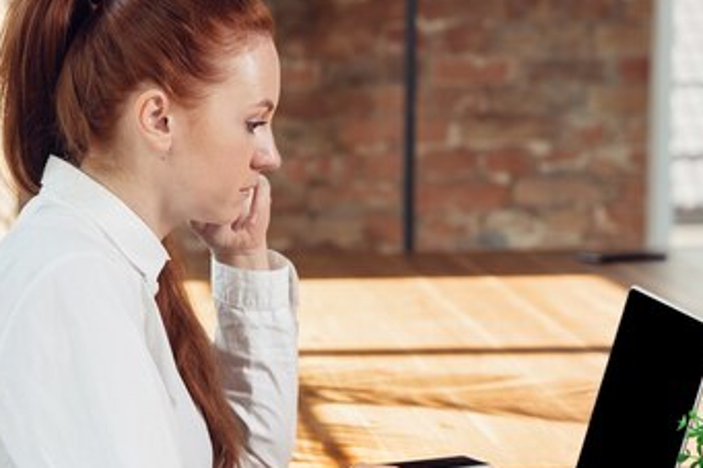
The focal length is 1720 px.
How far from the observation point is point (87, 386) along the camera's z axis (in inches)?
56.7

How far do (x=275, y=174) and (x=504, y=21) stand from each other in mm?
817

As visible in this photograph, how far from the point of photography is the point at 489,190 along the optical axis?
17.0 feet

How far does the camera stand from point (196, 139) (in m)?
1.63

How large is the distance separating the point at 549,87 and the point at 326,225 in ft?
2.58

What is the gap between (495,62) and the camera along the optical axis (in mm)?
5126

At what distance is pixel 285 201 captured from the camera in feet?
16.6

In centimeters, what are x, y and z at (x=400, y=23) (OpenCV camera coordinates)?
(14, -62, 505)

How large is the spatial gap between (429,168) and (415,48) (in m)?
0.37

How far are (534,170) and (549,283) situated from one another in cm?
193

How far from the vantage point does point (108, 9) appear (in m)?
1.65

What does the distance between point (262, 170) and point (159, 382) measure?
0.92ft

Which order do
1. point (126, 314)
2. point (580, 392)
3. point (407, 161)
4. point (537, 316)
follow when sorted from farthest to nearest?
point (407, 161) → point (537, 316) → point (580, 392) → point (126, 314)

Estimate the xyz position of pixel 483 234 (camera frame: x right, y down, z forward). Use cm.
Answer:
(40, 0, 520)

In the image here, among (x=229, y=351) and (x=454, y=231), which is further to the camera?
(x=454, y=231)

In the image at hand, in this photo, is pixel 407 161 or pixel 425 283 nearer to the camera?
pixel 425 283

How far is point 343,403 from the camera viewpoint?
236 centimetres

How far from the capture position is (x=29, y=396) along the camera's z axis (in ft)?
4.74

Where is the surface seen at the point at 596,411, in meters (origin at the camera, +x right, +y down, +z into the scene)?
(0.27, 0.19, 1.88)

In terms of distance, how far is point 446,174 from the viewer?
5146mm

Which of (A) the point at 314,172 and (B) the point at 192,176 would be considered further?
(A) the point at 314,172

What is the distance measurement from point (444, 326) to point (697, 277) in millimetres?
721

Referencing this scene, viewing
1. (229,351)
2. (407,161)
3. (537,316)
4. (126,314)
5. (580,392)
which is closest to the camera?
(126,314)
